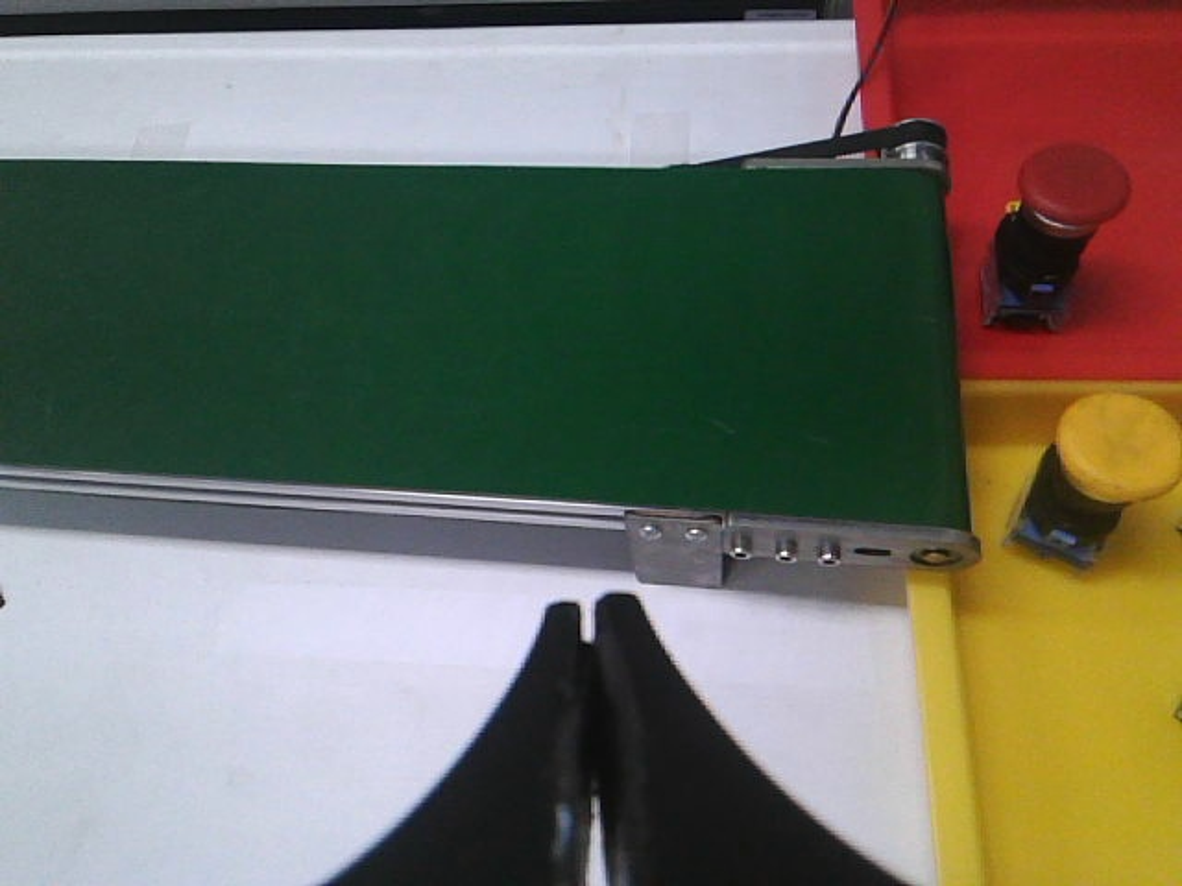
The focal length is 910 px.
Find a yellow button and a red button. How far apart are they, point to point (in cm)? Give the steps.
Yellow button: pixel (1118, 442), depth ≈ 29.1 cm
Red button: pixel (1073, 183), depth ≈ 33.5 cm
Difference across the image ≈ 9.4 cm
Depth difference = 33.5 − 29.1 = 4.4 cm
Total distance = √(difference across the image² + depth difference²) = √(9.4² + 4.4²) = 10.4 cm
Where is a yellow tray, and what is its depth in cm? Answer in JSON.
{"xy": [1048, 659], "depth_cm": 33.5}
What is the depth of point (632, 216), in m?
0.367
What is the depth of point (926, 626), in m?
0.319
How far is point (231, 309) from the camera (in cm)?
36.8
